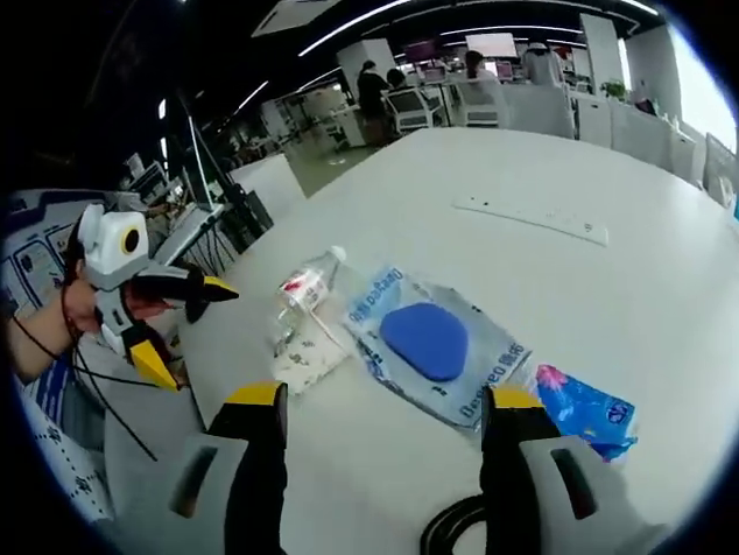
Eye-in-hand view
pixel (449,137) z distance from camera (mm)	760
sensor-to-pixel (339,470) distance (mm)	190
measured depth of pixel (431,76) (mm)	2502
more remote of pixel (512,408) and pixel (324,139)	pixel (324,139)
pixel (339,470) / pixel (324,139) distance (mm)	5026
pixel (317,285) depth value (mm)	344
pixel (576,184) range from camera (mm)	365
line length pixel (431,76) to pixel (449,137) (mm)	2942
